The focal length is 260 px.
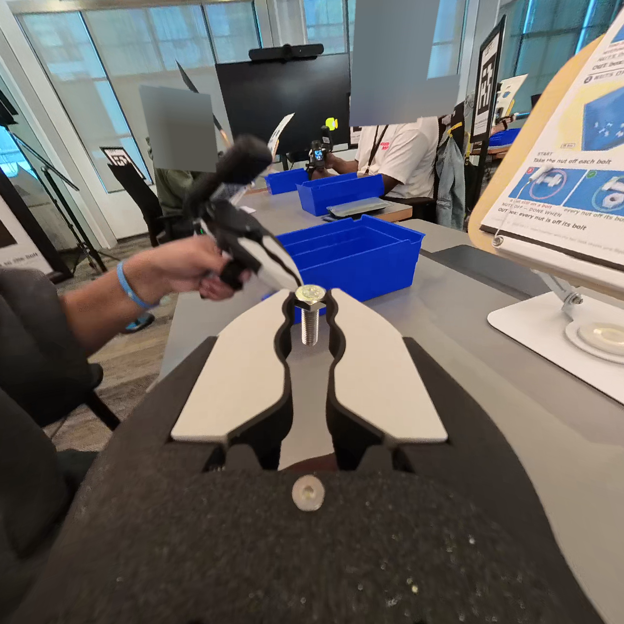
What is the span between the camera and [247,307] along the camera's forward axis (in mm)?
535

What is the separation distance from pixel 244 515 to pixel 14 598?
33.2 centimetres

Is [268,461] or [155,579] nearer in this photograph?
[155,579]

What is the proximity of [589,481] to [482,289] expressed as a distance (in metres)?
0.32

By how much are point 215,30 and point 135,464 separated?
5.66m

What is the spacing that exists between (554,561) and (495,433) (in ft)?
0.08

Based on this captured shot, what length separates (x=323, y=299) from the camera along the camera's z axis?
0.14 m

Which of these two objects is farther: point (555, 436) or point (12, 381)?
point (12, 381)

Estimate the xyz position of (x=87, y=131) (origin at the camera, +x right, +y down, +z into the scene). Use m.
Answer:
(-3.290, -2.638, 3.833)

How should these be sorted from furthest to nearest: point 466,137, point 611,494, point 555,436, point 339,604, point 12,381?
point 466,137 > point 12,381 > point 555,436 > point 611,494 > point 339,604

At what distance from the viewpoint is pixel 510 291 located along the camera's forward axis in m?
0.45

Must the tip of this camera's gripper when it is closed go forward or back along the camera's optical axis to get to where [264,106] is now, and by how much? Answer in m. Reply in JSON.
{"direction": "forward", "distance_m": 3.164}

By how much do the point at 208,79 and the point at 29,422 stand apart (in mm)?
5336

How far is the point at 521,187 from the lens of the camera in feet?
1.03

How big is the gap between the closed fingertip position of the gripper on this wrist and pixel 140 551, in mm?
115

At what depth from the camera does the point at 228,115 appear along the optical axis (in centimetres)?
324.6

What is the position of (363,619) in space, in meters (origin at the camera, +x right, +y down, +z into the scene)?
(0.007, 0.043, 0.036)

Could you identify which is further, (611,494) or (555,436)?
(555,436)

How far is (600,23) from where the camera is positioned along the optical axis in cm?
467.6

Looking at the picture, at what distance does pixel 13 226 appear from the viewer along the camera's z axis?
0.48m

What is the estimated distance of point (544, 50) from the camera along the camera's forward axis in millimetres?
4713

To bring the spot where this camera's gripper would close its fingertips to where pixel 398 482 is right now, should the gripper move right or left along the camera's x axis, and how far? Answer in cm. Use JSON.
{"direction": "right", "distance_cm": 1.7}

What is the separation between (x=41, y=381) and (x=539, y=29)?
7923 mm

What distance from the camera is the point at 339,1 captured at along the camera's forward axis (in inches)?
157.10

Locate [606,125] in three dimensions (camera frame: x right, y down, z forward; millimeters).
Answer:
(287, -181, 255)

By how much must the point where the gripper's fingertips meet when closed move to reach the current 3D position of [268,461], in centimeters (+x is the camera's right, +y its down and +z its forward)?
(-4.4, 16.0, 12.0)

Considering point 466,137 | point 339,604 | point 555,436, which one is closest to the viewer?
point 339,604
